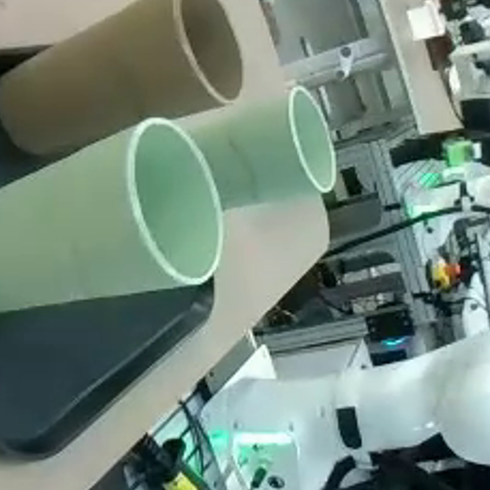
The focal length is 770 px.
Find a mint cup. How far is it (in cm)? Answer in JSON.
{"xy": [118, 221], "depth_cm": 35.9}
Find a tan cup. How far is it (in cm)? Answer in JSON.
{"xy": [165, 56], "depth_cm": 44.0}
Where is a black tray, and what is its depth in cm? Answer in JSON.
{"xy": [33, 373], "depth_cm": 50.0}
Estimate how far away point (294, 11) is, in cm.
380.9
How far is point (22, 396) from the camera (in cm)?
48.8
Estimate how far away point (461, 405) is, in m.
0.863
